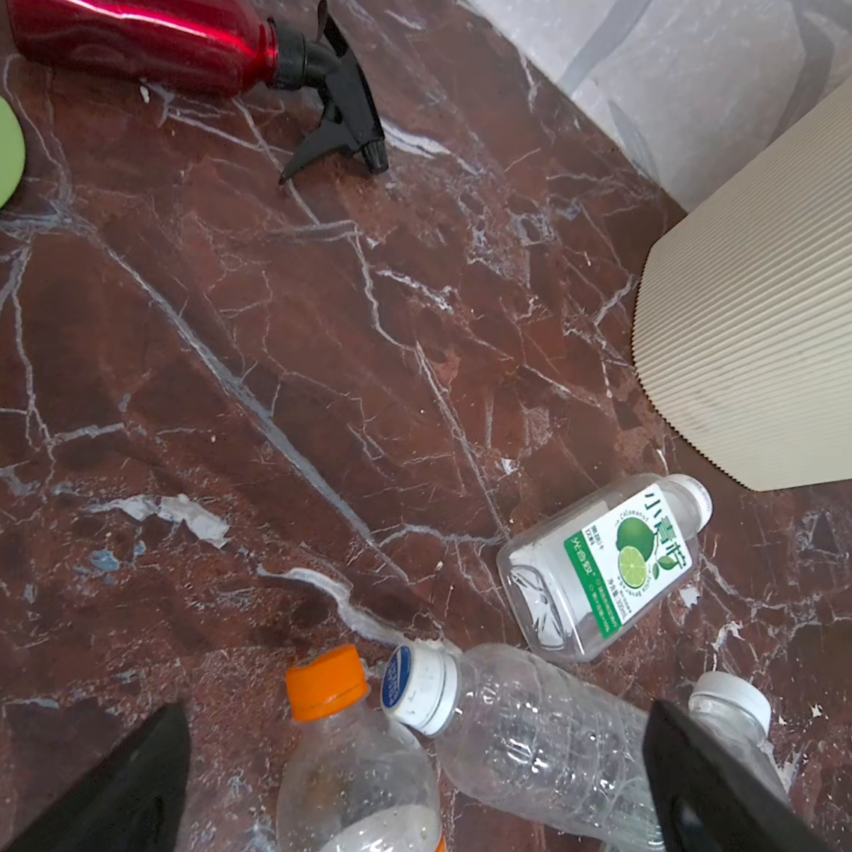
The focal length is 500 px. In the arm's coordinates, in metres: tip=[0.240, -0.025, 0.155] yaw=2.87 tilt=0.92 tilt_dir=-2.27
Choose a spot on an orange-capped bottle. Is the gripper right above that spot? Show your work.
Orange-capped bottle: pixel (360, 820)
Going straight down, the gripper lands at: (247, 686)
Gap right in the image ≈ 0.031 m
Gap up in the image ≈ -0.038 m
Image right, in the arm's axes = (cos(yaw), sin(yaw)) = (cos(2.87), sin(2.87)) = (-0.963, 0.268)
Image up, in the arm's axes = (-sin(yaw), cos(yaw)) = (-0.268, -0.963)
Move = gap right × image right + gap up × image up = 0.031 × (-0.963, 0.268) + (-0.038) × (-0.268, -0.963) = (-0.020, 0.045) m
Goal = tip + move = (0.240, -0.025) + (-0.020, 0.045) = (0.220, 0.020) m
Distance to move = √((-0.020)² + 0.045²) = 0.049 m
Lined up (within 0.02 m)? 0.049 ≥ 0.02, so no
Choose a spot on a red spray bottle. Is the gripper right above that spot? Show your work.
Red spray bottle: pixel (196, 45)
Going straight down, the gripper lands at: (247, 686)
Gap right in the image ≈ -0.061 m
Gap up in the image ≈ 0.283 m
Image right, in the arm's axes = (cos(yaw), sin(yaw)) = (cos(2.87), sin(2.87)) = (-0.963, 0.268)
Image up, in the arm's axes = (-sin(yaw), cos(yaw)) = (-0.268, -0.963)
Move = gap right × image right + gap up × image up = -0.061 × (-0.963, 0.268) + 0.283 × (-0.268, -0.963) = (-0.017, -0.289) m
Goal = tip + move = (0.240, -0.025) + (-0.017, -0.289) = (0.223, -0.314) m
Distance to move = √((-0.017)² + (-0.289)²) = 0.289 m
Lined up (within 0.02 m)? 0.289 ≥ 0.02, so no
